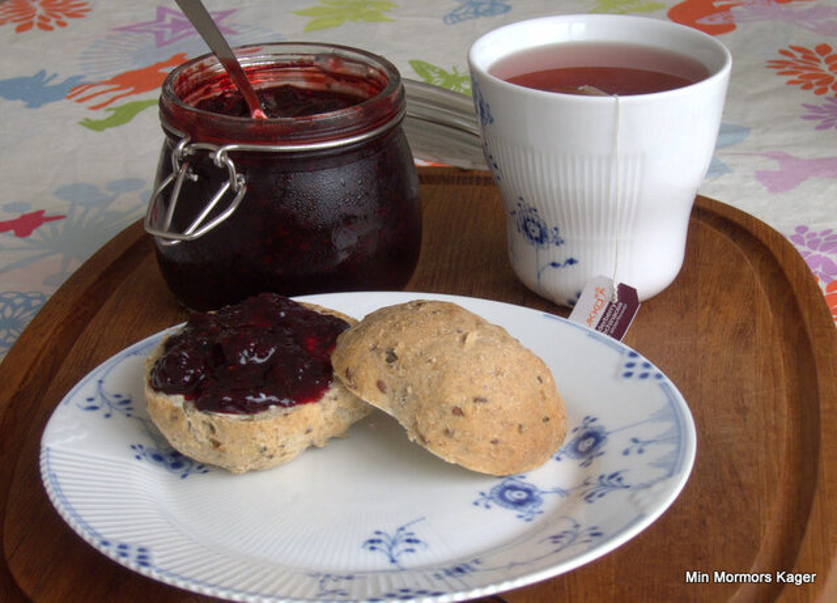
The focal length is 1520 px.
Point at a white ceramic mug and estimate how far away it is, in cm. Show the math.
Pixel: (597, 156)
Endpoints: (570, 305), (604, 15)
Apparent span = √((604 − 570)² + (305 − 15)²) = 292 px
Physical span ≈ 10.2 cm
Depth = focal length × physical span / apparent span = 1520 × 10.2 / 292 = 53.1 cm
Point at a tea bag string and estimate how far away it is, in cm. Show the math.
Pixel: (616, 191)
Endpoints: (616, 94), (616, 301)
Apparent span = 301 − 94 = 207 px
Physical span ≈ 6.9 cm
Depth = focal length × physical span / apparent span = 1520 × 6.9 / 207 = 50.7 cm
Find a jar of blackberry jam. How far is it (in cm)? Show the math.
Pixel: (284, 177)
Endpoints: (148, 229), (402, 132)
Apparent span = √((402 − 148)² + (229 − 132)²) = 272 px
Physical span ≈ 9.4 cm
Depth = focal length × physical span / apparent span = 1520 × 9.4 / 272 = 52.5 cm
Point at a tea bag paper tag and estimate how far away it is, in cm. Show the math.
Pixel: (606, 306)
Endpoints: (576, 304), (638, 310)
Apparent span = √((638 − 576)² + (310 − 304)²) = 62 px
Physical span ≈ 2.2 cm
Depth = focal length × physical span / apparent span = 1520 × 2.2 / 62 = 53.9 cm
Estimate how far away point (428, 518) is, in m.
0.447
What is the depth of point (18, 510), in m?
0.460
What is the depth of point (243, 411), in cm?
45.9
